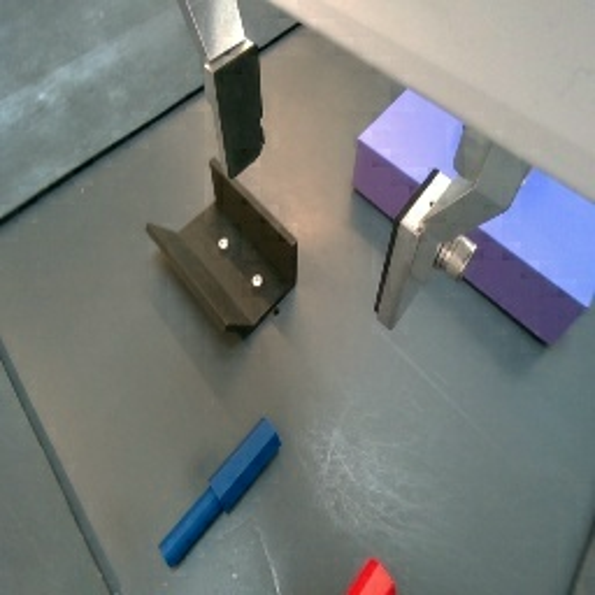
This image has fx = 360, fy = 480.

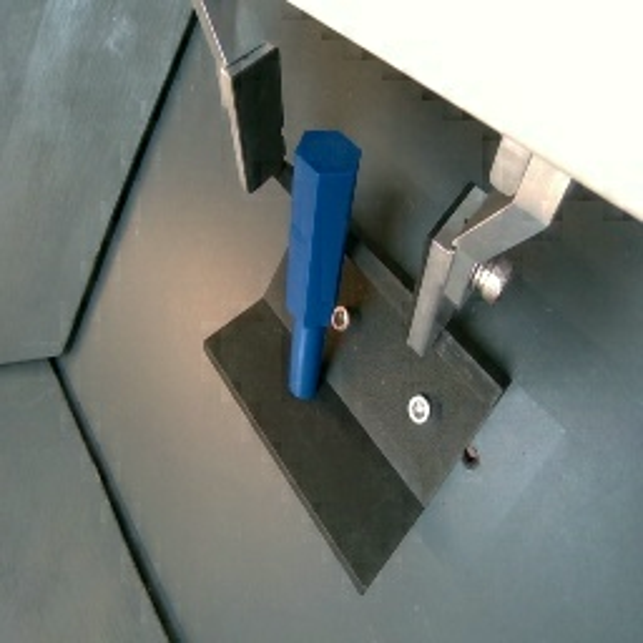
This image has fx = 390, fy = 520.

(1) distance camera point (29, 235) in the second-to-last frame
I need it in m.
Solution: 0.385 meters
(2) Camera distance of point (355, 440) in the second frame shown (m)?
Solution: 0.190 meters
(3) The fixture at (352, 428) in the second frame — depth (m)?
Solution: 0.193 meters
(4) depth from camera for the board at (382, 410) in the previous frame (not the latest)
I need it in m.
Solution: 0.306 meters
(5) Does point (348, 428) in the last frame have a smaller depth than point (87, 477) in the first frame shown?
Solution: Yes
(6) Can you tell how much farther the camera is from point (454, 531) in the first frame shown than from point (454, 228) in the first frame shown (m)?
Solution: 0.167 meters
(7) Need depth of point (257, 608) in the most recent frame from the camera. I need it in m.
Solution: 0.229 meters
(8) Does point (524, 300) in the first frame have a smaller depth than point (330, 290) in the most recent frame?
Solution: No
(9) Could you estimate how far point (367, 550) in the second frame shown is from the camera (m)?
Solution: 0.165 meters
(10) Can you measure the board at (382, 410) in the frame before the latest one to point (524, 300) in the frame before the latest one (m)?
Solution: 0.150 meters
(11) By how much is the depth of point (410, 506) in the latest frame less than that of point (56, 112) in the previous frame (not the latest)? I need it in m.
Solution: 0.233 meters
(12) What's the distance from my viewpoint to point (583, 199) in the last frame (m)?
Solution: 0.158 meters
